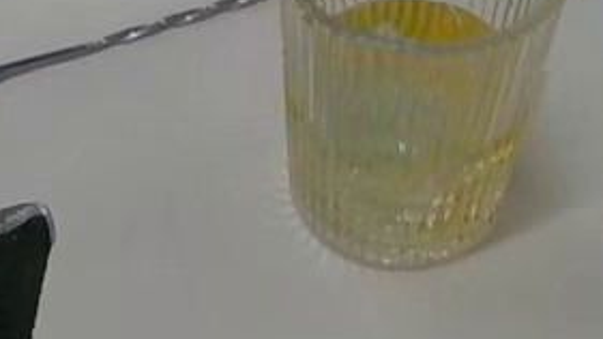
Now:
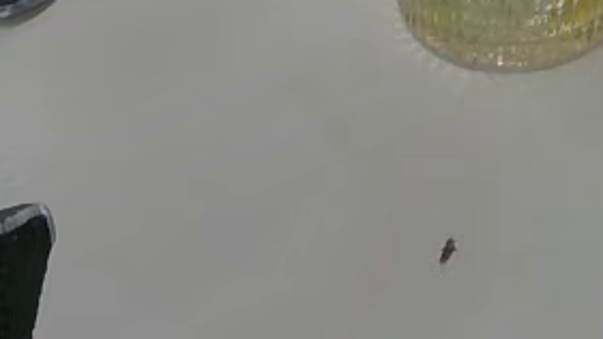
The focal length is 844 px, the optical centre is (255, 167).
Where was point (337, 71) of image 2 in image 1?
[224, 224]
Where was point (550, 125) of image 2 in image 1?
[399, 331]
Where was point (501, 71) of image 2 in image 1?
[372, 266]
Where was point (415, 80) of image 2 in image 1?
[292, 251]
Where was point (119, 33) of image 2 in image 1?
[39, 129]
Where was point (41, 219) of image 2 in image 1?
on the gripper
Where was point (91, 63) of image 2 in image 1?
[4, 155]
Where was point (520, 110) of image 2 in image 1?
[377, 308]
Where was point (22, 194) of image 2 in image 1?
out of view
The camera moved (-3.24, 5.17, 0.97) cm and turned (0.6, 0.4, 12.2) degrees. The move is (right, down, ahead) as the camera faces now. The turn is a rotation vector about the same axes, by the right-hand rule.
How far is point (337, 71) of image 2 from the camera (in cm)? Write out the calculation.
In image 1: (224, 224)
Lens distortion: small
Corrected for the turn = (224, 224) rotated by (-0.6, -0.4, -12.2) degrees = (232, 239)
Parallax in y = 239 - 71 = 168 px
Pixels from centre = 239 - 167 = 72 px
Depth = (focal length · move down - pixels from centre · move ahead) / parallax = (844 · 5.17 - 72 · 0.97) / 168 = (4363.48 - 69.84) / 168 = 4293.64 / 168 = 25.6 cm
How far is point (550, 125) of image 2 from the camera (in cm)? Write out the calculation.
In image 1: (399, 331)
Lens distortion: small
Corrected for the turn = (399, 331) rotated by (-0.6, -0.4, -12.2) degrees = (426, 306)
Parallax in y = 306 - 125 = 181 px
Pixels from centre = 306 - 167 = 139 px
Depth = (focal length · move down - pixels from centre · move ahead) / parallax = (844 · 5.17 - 139 · 0.97) / 181 = (4363.48 - 134.83) / 181 = 4228.65 / 181 = 23.4 cm
